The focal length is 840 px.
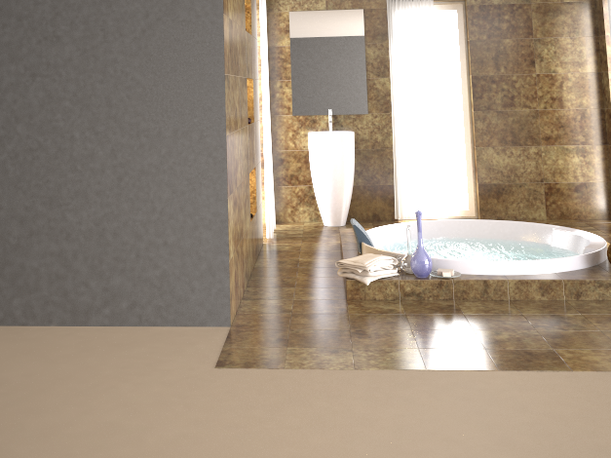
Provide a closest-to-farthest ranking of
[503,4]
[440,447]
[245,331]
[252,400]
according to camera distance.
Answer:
[440,447], [252,400], [245,331], [503,4]

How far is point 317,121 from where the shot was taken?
8.72 metres

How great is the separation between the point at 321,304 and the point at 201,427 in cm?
200

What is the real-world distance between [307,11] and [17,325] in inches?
185

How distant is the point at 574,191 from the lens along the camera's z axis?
878 centimetres

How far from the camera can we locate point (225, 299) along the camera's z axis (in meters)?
5.10

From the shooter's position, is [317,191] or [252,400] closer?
[252,400]

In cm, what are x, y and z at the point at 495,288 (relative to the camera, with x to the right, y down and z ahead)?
(117, 34, 568)

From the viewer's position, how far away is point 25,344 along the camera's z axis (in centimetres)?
480

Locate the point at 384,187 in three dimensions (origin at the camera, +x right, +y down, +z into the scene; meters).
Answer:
(0.79, -0.42, 8.81)

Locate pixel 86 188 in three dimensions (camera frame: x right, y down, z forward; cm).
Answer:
(-129, -22, 502)

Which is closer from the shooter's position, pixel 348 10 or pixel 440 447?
pixel 440 447

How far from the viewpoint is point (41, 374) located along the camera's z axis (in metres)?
4.32

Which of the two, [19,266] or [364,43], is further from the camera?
[364,43]

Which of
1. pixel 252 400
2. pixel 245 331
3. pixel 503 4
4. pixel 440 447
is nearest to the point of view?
pixel 440 447

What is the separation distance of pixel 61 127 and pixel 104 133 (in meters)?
0.26

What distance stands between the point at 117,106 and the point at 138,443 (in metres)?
2.09

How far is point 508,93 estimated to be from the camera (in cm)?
864

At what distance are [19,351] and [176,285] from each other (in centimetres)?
93

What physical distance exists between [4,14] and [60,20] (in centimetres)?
36

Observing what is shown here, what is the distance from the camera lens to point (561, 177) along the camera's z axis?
876 centimetres

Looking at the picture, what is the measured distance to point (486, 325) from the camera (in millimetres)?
5119

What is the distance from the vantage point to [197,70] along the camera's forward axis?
4.90 metres
